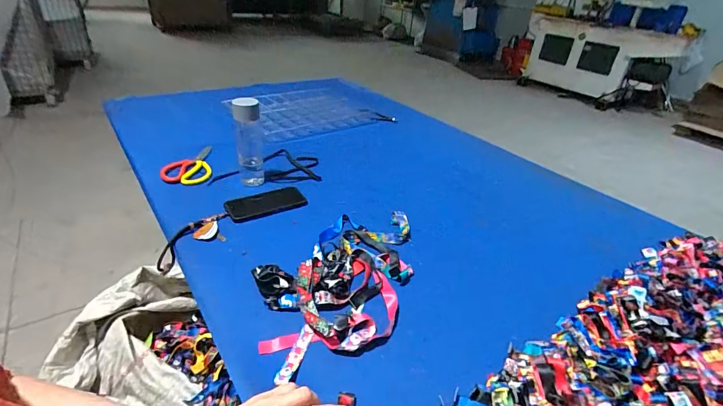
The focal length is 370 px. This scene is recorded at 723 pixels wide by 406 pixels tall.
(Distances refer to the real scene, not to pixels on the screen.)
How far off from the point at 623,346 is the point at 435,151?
79.5 centimetres

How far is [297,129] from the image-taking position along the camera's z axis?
1204 millimetres

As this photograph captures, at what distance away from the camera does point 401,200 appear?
1.320 m

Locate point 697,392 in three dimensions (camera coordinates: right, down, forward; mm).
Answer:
(424, 239, 470)

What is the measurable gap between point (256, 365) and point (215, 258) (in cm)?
19.8

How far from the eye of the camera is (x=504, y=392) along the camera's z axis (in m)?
0.456

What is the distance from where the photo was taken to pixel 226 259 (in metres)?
0.672

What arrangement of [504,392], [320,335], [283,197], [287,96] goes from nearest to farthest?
1. [504,392]
2. [320,335]
3. [283,197]
4. [287,96]

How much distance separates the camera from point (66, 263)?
5.743 ft

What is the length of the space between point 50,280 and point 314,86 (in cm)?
148.0

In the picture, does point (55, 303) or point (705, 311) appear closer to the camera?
point (705, 311)

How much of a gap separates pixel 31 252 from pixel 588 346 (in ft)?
7.418

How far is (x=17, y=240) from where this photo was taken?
1.790 meters

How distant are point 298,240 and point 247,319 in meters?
0.167

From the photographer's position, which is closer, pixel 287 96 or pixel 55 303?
pixel 287 96

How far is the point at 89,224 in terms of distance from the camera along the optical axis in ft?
6.339

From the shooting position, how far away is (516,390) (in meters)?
0.456

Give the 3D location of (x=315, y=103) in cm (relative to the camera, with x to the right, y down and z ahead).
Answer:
(-17.4, -37.7, 140.8)

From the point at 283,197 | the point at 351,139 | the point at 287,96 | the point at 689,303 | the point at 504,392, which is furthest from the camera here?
the point at 287,96

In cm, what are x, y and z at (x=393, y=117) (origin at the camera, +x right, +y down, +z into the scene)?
(11.7, -30.9, 134.7)

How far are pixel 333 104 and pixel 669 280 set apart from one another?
1.127 metres

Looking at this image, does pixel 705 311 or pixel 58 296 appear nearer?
pixel 705 311

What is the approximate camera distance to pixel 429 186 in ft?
4.137
